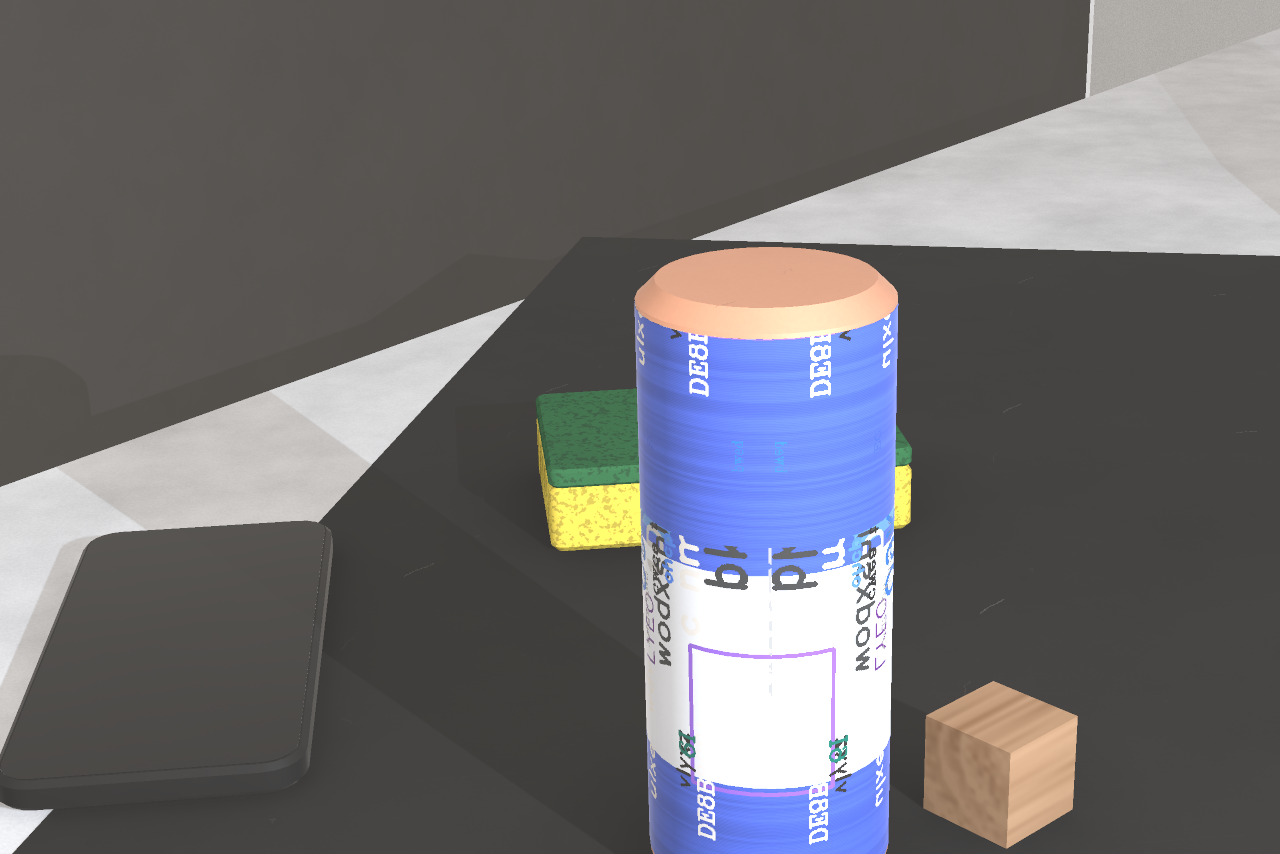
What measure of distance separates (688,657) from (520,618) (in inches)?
6.43

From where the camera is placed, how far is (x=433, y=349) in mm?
803

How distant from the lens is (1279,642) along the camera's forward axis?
0.537 m

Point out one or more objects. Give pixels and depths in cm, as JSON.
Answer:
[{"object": "can", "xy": [767, 550], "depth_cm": 39.1}]

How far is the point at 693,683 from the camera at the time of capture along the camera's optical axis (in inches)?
16.06

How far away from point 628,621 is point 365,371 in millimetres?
254

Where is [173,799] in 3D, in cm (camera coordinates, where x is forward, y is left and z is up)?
(47.4, 11.1, -8.9)

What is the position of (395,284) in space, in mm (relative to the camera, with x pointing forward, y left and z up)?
(1160, 143, 83)

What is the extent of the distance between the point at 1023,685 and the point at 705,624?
0.148m

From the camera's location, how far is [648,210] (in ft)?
4.386

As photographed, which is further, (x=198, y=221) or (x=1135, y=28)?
(x=1135, y=28)

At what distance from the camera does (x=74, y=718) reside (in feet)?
1.630

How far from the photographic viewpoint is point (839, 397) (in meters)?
0.384

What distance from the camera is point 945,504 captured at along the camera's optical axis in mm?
635

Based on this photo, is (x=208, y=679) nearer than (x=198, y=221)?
Yes

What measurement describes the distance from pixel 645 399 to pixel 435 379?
0.377 meters

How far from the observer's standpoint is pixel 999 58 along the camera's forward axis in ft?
5.513
